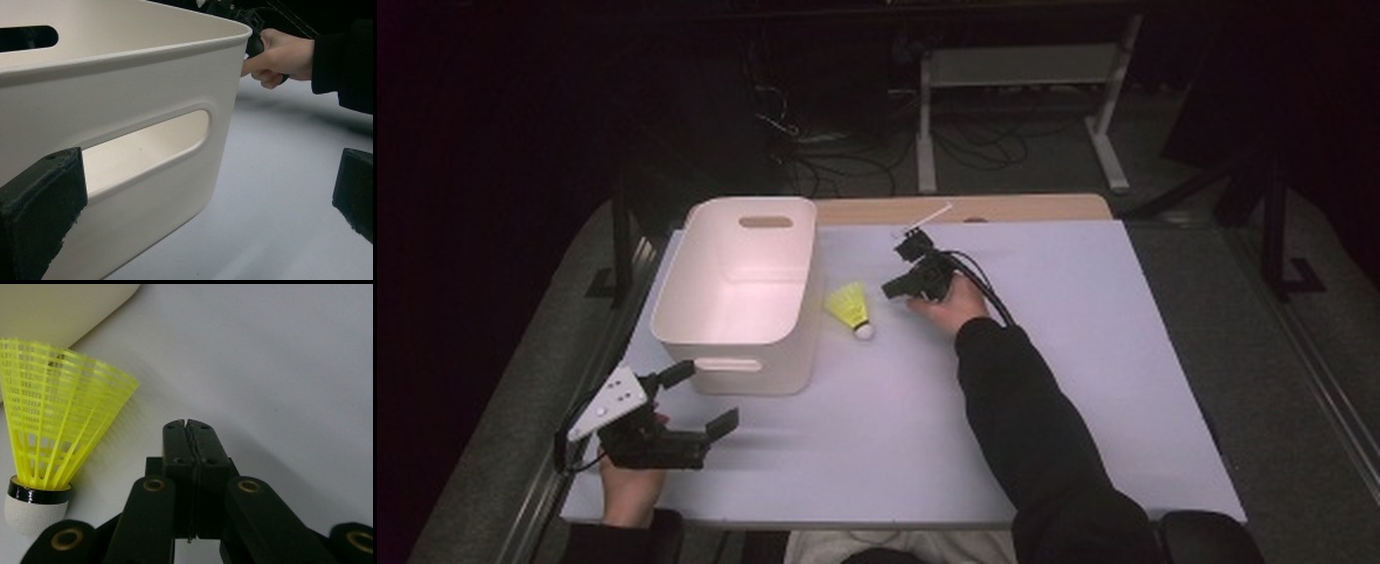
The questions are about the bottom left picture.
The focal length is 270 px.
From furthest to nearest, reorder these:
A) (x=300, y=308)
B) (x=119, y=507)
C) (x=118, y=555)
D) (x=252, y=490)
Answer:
(x=300, y=308) → (x=119, y=507) → (x=252, y=490) → (x=118, y=555)

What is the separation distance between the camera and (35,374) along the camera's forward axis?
4.30 inches

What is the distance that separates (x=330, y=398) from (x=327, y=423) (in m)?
0.013

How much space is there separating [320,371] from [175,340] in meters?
0.078

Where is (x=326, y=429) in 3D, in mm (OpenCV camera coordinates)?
(62, 2, 128)

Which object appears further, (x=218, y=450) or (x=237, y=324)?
(x=237, y=324)

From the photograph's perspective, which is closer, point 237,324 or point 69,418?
point 69,418

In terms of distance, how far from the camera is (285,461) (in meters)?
0.125

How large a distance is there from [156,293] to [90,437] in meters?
0.109

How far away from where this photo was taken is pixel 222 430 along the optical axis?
5.28 inches

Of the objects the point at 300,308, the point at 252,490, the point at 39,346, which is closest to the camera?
the point at 252,490

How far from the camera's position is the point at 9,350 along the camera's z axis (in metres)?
0.105

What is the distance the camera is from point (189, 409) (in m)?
0.141

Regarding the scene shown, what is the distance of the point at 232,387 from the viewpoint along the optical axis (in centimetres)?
14.2

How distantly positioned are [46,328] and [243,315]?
0.110 m

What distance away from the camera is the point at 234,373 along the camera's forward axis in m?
0.145

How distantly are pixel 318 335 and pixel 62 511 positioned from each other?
0.157 meters

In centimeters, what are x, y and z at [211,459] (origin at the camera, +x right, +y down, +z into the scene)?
(0.7, 1.0, 7.9)

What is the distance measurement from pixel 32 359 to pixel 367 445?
0.482ft

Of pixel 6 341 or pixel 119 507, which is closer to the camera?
pixel 6 341

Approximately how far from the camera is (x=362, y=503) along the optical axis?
0.375 ft

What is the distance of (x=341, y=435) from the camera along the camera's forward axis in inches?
4.94

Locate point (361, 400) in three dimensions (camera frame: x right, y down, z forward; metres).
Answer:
(0.079, -0.011, 0.131)
